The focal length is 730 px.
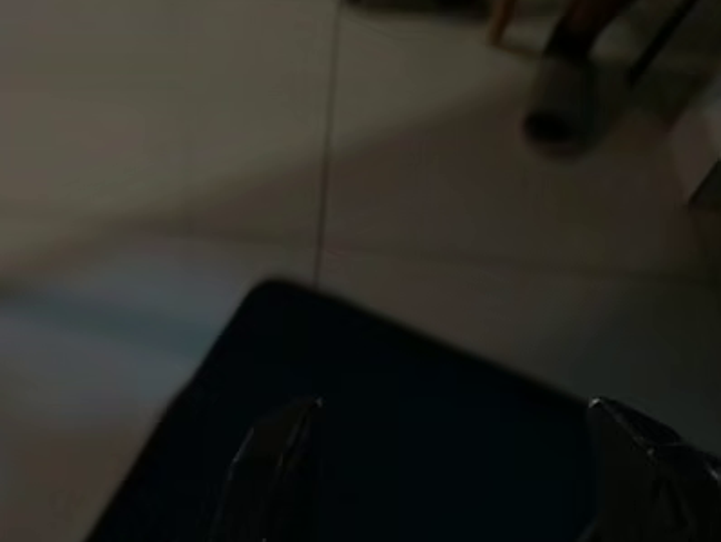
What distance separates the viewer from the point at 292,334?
0.891 meters

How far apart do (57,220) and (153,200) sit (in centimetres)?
12.1

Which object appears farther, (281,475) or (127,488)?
(127,488)

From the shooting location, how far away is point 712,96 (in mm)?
1111

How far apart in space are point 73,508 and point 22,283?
295 mm

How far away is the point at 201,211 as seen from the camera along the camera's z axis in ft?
3.224

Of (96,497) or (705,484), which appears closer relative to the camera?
(705,484)

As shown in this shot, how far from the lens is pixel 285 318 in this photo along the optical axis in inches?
35.57

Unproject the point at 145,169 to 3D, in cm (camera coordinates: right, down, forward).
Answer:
(-29.1, -13.6, 101.6)

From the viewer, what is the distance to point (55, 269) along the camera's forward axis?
2.979ft

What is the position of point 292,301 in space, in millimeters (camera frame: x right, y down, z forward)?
(-85, 40, 919)

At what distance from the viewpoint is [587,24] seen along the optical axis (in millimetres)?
1126

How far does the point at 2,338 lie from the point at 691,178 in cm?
101.1

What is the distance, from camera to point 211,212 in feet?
3.224

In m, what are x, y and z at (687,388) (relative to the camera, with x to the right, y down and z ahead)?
(0.423, 0.152, 0.905)

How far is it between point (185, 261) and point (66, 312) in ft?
0.506

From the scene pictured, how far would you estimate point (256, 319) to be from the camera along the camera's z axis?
0.896m

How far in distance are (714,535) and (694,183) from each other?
1.174 meters

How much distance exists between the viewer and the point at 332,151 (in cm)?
108.2

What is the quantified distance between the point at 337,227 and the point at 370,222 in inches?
1.86
